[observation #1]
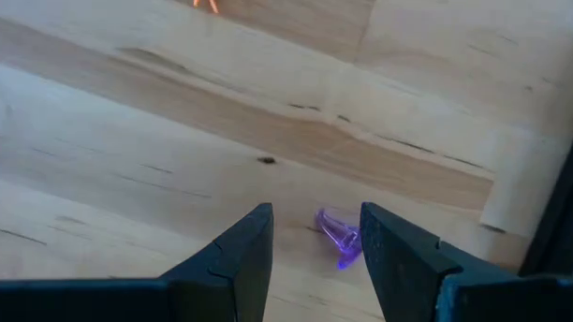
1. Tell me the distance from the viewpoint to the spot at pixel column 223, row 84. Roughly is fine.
12cm.
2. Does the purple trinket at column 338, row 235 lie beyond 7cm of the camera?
Yes.
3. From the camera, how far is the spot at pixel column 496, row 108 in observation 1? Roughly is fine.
13cm.
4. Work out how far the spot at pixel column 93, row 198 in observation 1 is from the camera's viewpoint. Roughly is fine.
12cm.
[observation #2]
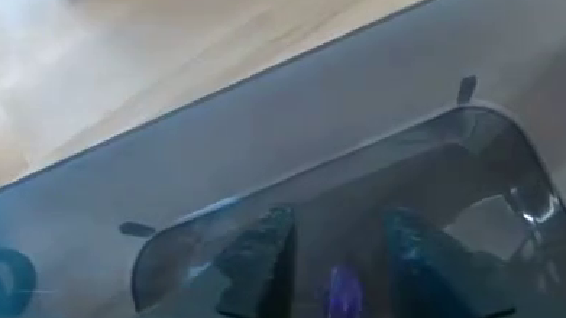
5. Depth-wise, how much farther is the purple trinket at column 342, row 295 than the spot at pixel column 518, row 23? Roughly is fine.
5cm.
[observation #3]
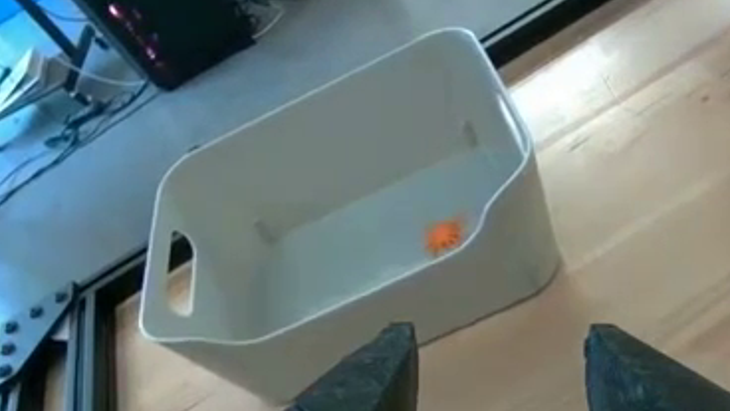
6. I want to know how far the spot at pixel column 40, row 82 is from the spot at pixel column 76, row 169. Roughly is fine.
72cm.
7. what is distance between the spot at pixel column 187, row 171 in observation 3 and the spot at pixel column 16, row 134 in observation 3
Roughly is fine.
342cm.
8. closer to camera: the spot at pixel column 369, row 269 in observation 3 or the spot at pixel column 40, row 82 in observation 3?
The spot at pixel column 369, row 269 in observation 3.
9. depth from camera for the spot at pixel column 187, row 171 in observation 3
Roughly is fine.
38cm.
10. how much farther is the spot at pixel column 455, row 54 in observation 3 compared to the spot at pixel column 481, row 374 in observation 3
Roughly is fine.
6cm.
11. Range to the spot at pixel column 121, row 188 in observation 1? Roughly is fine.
12cm.
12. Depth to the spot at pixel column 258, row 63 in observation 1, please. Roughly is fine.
12cm.
